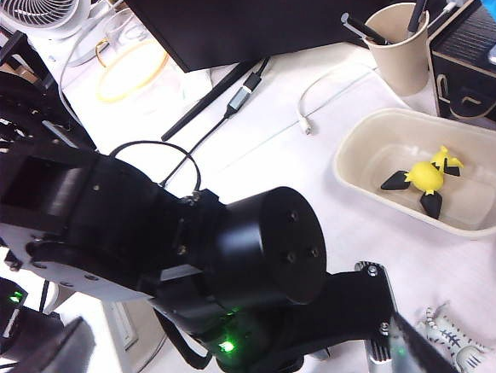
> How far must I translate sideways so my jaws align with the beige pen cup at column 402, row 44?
Right 139 millimetres
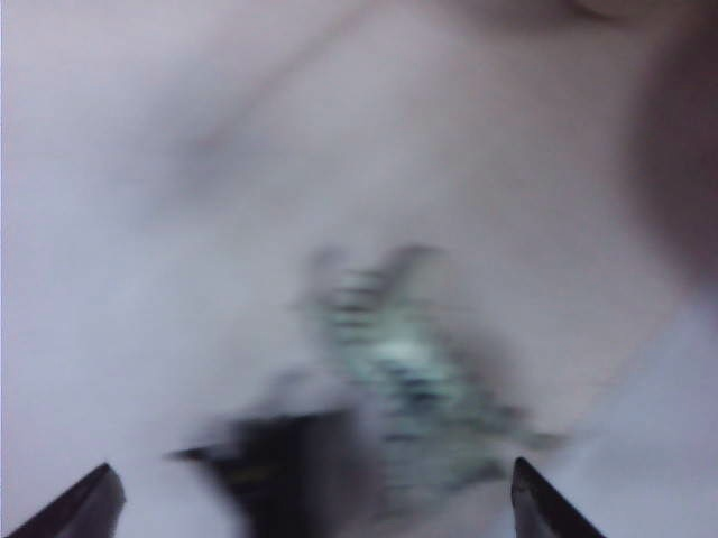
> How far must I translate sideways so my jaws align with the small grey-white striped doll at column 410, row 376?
Right 19 millimetres
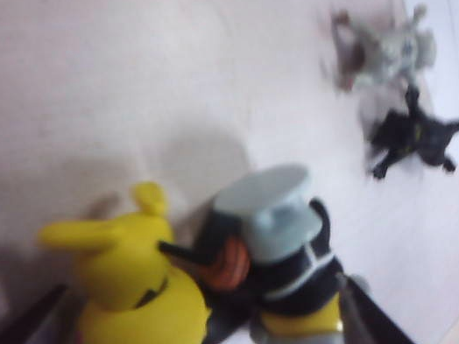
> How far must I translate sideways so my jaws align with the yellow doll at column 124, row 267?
Left 15 millimetres
